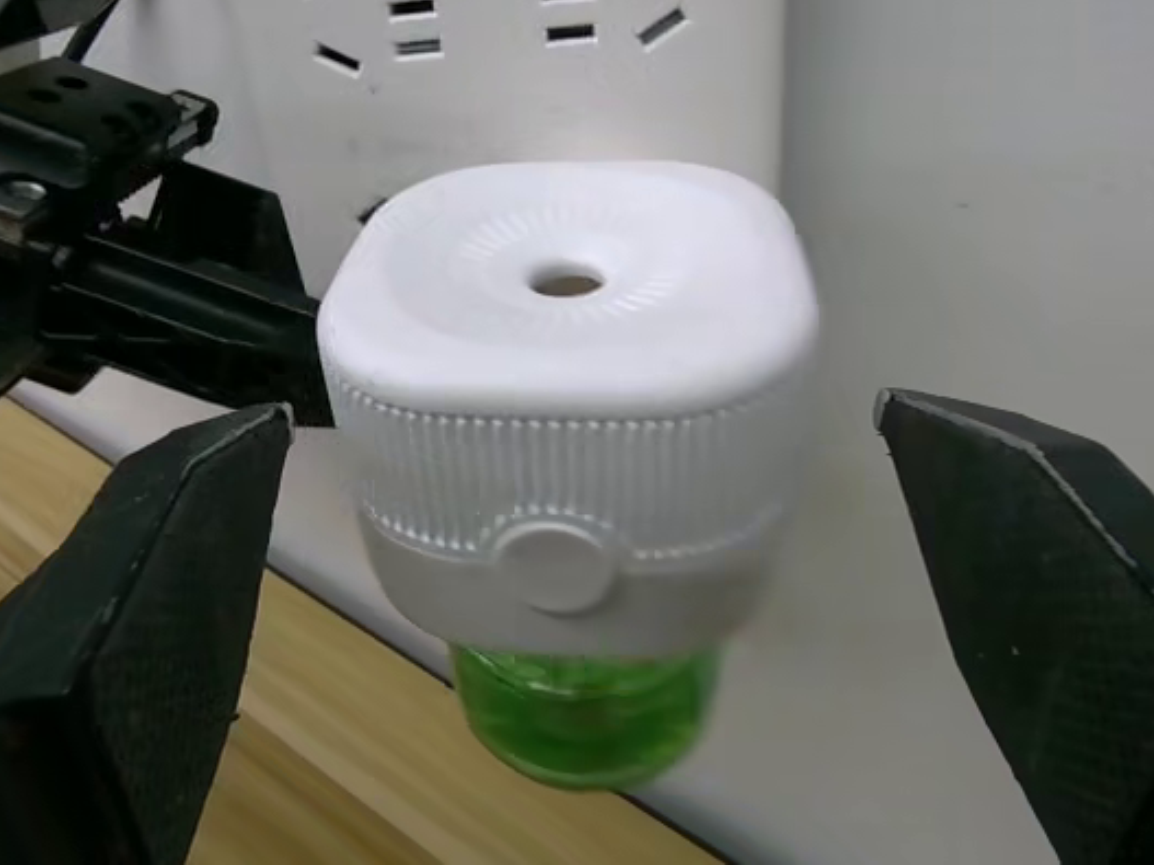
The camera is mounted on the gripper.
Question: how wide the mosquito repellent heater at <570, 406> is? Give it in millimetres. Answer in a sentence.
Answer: The physical width of the mosquito repellent heater at <570, 406> comes out to 49 millimetres.

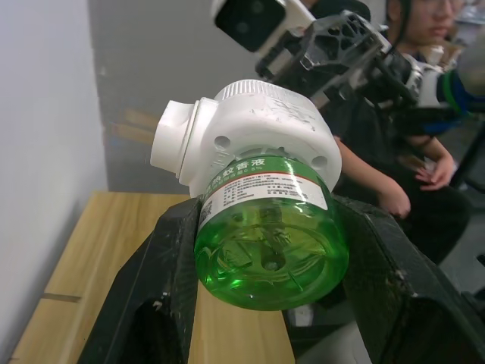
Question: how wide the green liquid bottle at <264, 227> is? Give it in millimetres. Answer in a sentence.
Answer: The physical width of the green liquid bottle at <264, 227> comes out to 38 millimetres.

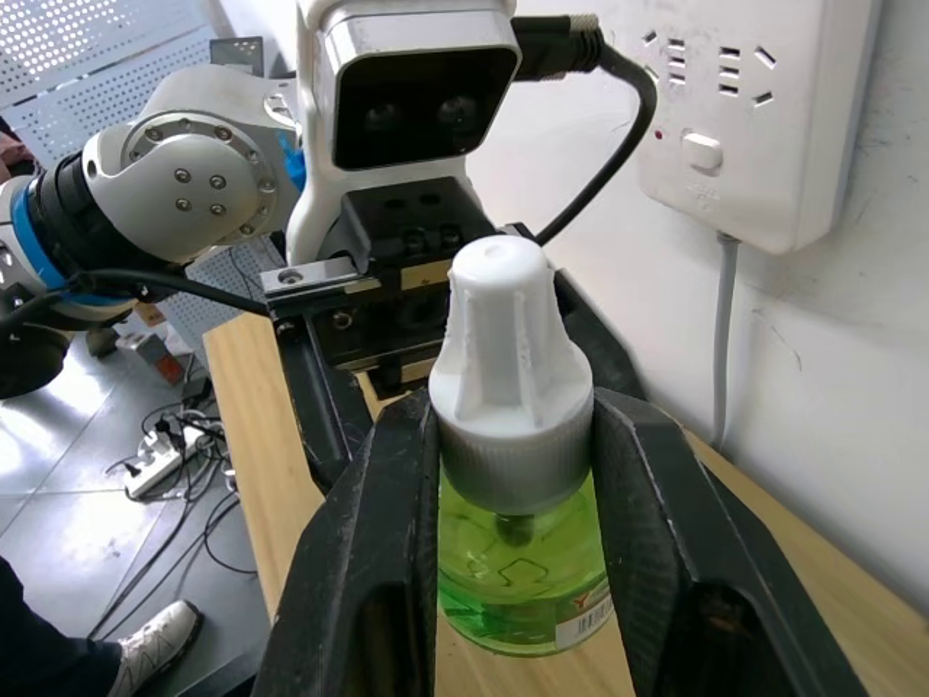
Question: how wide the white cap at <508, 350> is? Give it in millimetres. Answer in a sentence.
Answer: The physical width of the white cap at <508, 350> comes out to 26 millimetres.

